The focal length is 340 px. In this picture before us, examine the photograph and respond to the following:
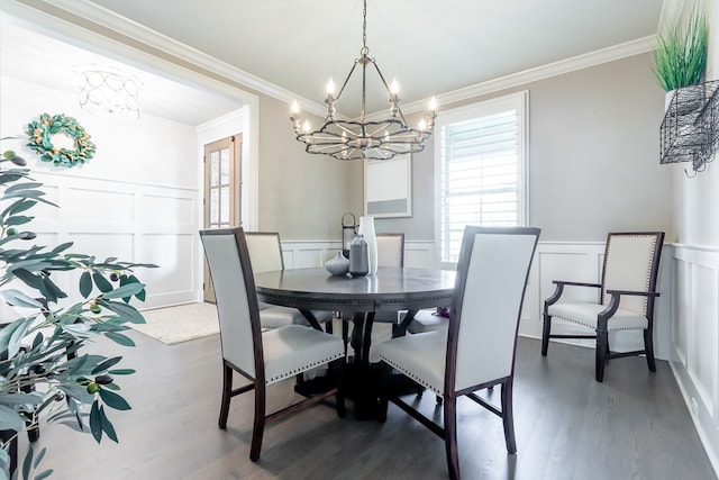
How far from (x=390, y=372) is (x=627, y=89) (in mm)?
3052

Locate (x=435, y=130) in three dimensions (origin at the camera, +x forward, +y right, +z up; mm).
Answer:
(3932, 866, 1245)

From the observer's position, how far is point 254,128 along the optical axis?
3.59 metres

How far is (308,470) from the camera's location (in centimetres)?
145

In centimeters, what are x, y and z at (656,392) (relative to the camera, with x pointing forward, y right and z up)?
(214, 185, -95)

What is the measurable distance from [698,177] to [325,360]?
2.31 m

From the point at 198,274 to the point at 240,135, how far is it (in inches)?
85.7

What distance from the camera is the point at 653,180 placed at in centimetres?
281

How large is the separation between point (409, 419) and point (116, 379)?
6.65ft

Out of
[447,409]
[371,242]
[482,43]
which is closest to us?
[447,409]

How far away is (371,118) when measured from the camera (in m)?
4.56

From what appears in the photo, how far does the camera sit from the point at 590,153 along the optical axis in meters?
3.08

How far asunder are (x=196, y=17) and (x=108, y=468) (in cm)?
286

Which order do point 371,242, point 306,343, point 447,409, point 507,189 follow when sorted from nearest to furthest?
1. point 447,409
2. point 306,343
3. point 371,242
4. point 507,189

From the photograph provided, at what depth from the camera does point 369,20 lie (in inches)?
101

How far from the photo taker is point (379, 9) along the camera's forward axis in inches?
96.2

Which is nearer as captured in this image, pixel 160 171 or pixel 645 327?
pixel 645 327

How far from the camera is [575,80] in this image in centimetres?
316

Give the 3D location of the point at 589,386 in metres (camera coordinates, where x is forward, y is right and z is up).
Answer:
(2.25, 1.50, -0.95)

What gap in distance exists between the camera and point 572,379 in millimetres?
2357

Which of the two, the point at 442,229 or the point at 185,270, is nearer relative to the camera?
the point at 442,229

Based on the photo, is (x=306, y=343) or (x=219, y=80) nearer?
(x=306, y=343)

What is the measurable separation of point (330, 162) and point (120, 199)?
2.73 meters
